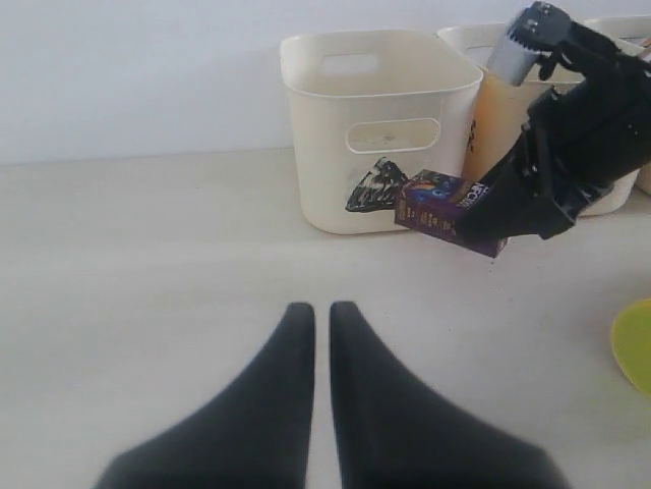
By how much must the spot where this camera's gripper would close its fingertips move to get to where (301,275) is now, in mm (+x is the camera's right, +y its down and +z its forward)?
(-21, 15, 314)

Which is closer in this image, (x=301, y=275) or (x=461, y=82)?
(x=301, y=275)

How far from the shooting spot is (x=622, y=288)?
408 mm

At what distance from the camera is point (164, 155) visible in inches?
26.24

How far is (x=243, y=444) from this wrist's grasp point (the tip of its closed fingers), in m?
0.063

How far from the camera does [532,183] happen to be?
0.910ft

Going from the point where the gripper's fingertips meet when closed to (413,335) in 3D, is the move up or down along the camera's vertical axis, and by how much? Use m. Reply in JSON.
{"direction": "down", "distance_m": 0.051}

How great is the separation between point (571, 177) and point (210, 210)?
367mm

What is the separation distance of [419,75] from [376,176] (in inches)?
8.27

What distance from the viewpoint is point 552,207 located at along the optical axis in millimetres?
266

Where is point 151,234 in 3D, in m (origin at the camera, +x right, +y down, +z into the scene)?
(-0.170, 0.013, 0.497)

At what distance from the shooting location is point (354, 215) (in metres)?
0.468

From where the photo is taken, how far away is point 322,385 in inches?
4.52

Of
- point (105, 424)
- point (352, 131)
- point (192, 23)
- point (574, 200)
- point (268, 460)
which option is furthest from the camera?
point (192, 23)

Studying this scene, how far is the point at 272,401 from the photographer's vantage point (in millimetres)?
72

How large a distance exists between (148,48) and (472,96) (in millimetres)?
388

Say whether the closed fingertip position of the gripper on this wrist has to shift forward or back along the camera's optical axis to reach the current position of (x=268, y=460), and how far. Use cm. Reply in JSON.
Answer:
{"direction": "back", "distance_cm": 6.6}

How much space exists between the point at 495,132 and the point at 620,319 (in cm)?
20.3

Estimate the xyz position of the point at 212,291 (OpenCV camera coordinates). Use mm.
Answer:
(-93, 58, 418)

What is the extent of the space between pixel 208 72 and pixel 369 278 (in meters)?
0.350

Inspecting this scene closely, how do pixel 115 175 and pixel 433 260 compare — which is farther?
pixel 115 175

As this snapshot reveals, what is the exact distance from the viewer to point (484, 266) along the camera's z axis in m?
0.438

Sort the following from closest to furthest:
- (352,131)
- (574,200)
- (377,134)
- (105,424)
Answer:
(574,200) < (105,424) < (352,131) < (377,134)

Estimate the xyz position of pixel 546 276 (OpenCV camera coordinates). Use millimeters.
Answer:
(188, 46, 424)

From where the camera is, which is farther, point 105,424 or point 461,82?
point 461,82

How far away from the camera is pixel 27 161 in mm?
652

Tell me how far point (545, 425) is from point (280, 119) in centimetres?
47.8
